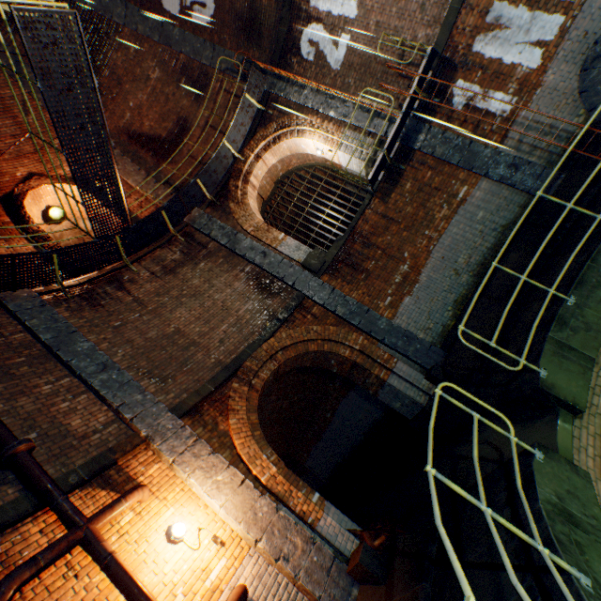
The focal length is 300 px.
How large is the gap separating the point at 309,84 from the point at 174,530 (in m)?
11.4

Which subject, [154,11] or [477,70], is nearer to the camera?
[477,70]

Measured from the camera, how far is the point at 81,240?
11.4 metres

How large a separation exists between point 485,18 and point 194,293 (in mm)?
10237

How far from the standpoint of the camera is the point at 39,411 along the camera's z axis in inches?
204

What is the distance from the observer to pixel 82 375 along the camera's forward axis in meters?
5.96

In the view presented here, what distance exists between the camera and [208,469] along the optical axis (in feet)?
17.5

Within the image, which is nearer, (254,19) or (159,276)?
(159,276)

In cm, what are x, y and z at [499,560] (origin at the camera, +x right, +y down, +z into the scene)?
(205, 268, 310)

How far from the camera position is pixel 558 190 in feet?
24.8

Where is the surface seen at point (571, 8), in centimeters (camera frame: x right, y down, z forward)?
(584, -628, 647)

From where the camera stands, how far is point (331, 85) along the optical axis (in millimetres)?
9602

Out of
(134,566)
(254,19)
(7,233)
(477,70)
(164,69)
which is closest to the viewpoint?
(134,566)

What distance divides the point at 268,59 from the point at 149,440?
11.9 metres

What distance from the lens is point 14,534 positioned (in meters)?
3.62

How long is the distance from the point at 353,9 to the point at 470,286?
8560 millimetres

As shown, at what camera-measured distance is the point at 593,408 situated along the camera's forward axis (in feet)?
15.0

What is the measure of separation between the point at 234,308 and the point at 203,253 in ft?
8.15

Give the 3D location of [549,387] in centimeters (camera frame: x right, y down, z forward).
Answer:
(363, 126, 437)

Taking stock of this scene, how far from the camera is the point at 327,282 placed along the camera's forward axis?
30.6ft

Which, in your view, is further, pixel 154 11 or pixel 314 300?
pixel 154 11

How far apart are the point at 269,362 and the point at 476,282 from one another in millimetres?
6249

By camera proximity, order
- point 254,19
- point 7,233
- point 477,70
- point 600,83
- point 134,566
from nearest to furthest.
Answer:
point 134,566
point 600,83
point 477,70
point 7,233
point 254,19
